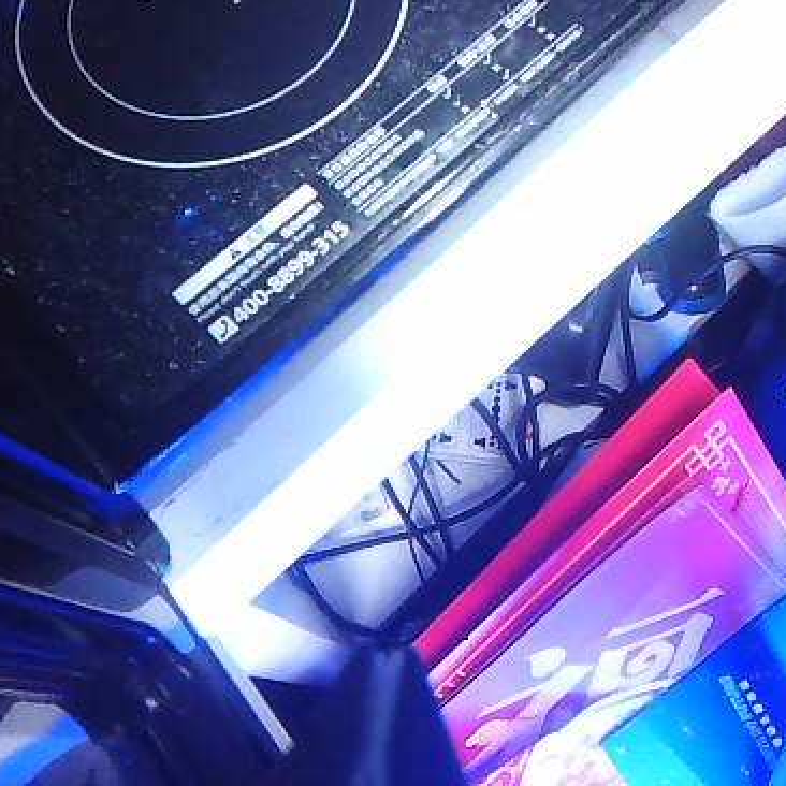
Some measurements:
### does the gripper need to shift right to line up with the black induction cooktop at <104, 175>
No.

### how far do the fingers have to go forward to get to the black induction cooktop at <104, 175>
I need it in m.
0.269 metres.

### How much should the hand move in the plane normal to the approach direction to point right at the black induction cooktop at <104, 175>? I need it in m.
0.134 metres to the left, 0.065 metres down.

